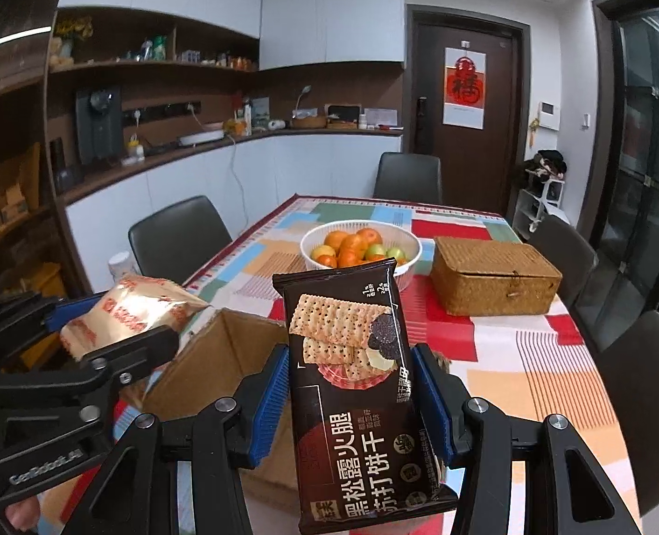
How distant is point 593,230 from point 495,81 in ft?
4.524

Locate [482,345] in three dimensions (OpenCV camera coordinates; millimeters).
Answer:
(256, 132, 424)

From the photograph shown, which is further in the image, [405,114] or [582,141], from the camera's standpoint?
[405,114]

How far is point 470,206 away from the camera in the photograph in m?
2.251

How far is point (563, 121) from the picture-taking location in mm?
1412

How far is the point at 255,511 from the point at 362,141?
76.46 inches

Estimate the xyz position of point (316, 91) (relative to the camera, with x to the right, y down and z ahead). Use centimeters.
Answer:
(-12.6, -136.5, 193.2)

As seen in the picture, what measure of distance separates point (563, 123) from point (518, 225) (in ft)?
3.095

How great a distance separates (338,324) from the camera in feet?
0.376

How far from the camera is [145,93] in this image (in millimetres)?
1155

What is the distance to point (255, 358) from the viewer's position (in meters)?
0.312

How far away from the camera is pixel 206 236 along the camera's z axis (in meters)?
0.938

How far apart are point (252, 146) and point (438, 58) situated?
5.234 ft

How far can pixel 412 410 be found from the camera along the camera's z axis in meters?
0.091

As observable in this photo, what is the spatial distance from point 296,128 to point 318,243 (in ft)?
5.200

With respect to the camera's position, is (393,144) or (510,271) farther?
(393,144)

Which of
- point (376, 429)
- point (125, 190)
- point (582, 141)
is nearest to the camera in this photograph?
point (376, 429)

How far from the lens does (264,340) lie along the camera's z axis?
0.948 ft

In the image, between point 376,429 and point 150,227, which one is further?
point 150,227

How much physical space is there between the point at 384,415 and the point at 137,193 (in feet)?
3.874

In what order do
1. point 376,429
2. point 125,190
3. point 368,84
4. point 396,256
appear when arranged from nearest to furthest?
point 376,429 → point 396,256 → point 125,190 → point 368,84

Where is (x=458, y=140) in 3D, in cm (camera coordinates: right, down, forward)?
(103.0, -104.3, 200.9)

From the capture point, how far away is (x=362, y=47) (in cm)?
145.1
